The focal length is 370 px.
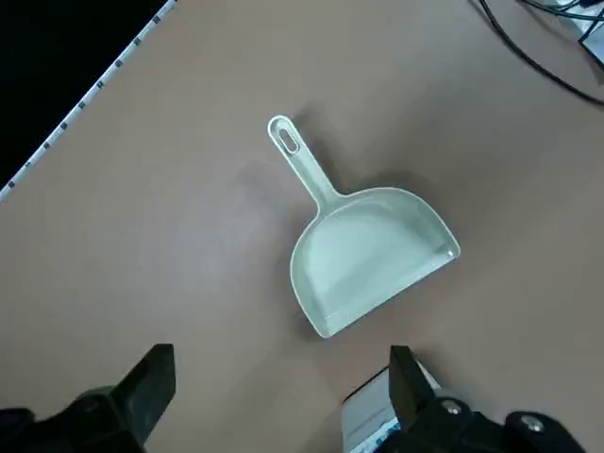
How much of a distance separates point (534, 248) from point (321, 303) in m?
0.32

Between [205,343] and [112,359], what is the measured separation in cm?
14.7

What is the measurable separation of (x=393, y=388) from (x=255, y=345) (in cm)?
44.9

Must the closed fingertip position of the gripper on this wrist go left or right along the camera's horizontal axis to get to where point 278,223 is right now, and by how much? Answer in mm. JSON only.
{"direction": "left", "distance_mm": 27}

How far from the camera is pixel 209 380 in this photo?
0.56 meters

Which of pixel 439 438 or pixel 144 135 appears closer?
pixel 439 438

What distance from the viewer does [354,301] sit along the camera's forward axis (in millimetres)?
538

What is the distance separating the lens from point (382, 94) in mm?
501

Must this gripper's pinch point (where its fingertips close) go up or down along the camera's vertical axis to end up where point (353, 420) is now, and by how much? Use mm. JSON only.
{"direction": "down", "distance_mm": 205}

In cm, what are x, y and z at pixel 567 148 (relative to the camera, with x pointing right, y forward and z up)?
(36.8, 50.5, 11.6)

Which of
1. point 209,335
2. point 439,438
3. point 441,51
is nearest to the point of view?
point 439,438

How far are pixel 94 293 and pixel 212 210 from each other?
0.728 feet

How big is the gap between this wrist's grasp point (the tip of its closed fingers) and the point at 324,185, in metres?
0.35

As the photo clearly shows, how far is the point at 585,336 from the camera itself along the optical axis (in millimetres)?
540

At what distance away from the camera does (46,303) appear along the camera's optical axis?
550mm

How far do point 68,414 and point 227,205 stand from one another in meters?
0.44

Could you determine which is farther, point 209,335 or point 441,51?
point 209,335

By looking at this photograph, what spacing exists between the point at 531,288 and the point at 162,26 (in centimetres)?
64.1

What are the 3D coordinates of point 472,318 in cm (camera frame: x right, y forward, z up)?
(25.0, 54.0, -12.9)

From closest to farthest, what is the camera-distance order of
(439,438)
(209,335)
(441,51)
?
(439,438) → (441,51) → (209,335)

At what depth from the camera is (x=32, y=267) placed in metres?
0.54

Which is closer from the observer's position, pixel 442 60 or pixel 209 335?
pixel 442 60

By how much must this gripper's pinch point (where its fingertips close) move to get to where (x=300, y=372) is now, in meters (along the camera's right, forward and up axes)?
(0.004, 0.399, -0.163)

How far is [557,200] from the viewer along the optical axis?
0.52 meters

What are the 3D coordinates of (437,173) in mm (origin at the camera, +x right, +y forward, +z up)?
(188, 513, 82)

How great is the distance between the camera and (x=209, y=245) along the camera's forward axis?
533 millimetres

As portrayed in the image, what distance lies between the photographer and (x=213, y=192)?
523 millimetres
